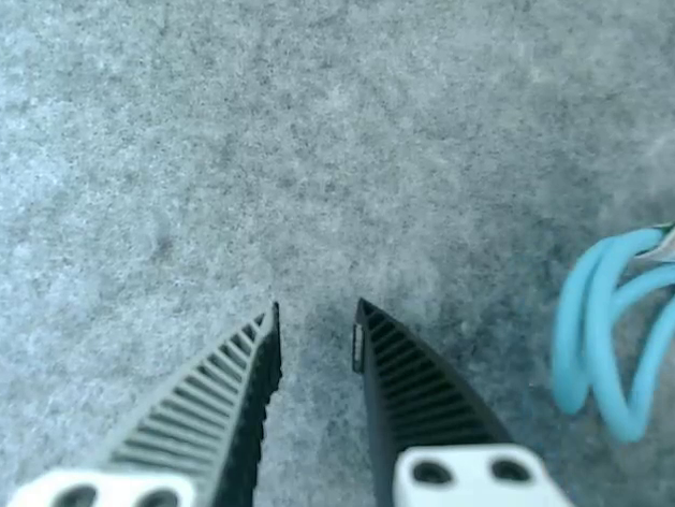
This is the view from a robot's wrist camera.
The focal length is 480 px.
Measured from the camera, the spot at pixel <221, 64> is 0.181 meters away.
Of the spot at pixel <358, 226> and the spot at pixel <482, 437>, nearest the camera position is the spot at pixel <482, 437>.
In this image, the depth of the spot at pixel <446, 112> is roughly 0.176 meters.
